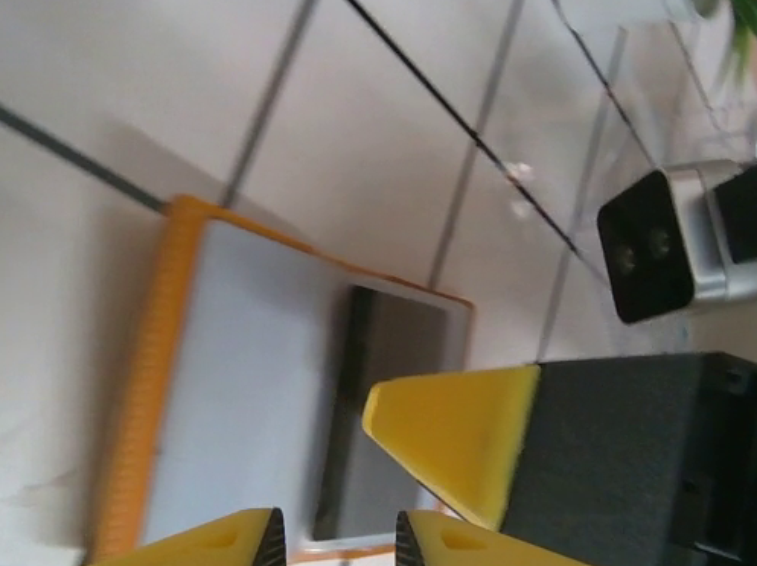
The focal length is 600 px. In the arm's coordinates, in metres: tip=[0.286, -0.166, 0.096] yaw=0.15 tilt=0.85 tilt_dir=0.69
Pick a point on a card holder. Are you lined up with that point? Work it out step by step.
Card holder: at (244, 393)
Spot straight below the gripper: (139, 449)
Error right in the picture ≈ 0.036 m
Error up in the picture ≈ 0.009 m
Picture right, in the arm's axes = (cos(yaw), sin(yaw)) = (cos(0.15), sin(0.15)) = (0.989, 0.149)
Picture up, in the arm's axes = (-sin(yaw), cos(yaw)) = (-0.149, 0.989)
Move = error right * picture right + error up * picture up = 0.036 * (0.989, 0.149) + 0.009 * (-0.149, 0.989) = (0.034, 0.014) m
Target = tip + move = (0.286, -0.166) + (0.034, 0.014) = (0.320, -0.152) m
Distance to move = sqrt(0.034^2 + 0.014^2) = 0.037 m
Lined up (within 0.02 m)? 0.037 >= 0.02, so no
